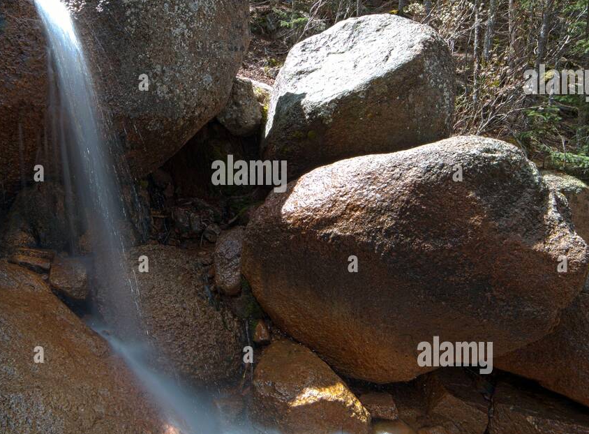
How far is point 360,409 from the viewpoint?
4.80 metres

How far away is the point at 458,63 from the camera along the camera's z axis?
1304 cm

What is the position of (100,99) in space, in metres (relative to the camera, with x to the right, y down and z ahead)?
(-2.06, -1.24, 4.82)

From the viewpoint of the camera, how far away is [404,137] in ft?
18.6

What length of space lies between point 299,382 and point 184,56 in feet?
12.2

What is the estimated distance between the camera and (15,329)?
3926mm

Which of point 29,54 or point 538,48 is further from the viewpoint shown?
point 538,48

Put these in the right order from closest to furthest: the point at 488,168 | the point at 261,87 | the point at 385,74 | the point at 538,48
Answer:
the point at 488,168
the point at 385,74
the point at 261,87
the point at 538,48

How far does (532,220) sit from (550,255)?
0.33 meters

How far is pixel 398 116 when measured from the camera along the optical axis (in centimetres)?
561

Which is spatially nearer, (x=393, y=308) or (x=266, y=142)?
(x=393, y=308)

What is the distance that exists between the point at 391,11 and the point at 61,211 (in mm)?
17532

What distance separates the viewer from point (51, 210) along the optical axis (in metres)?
5.25

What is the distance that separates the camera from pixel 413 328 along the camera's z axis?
4.68 metres

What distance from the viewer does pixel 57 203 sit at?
5.27m

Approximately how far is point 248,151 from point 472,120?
15.6 ft

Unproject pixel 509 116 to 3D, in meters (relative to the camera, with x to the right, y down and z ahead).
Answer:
(4.04, -1.90, 9.40)

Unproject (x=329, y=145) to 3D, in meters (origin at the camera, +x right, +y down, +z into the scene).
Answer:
(0.40, -0.86, 5.77)

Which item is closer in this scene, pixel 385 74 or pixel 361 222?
pixel 361 222

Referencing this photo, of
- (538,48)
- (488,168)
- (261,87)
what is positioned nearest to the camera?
(488,168)

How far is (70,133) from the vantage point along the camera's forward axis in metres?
4.93

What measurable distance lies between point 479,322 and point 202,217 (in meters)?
3.69

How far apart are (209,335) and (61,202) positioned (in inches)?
90.7
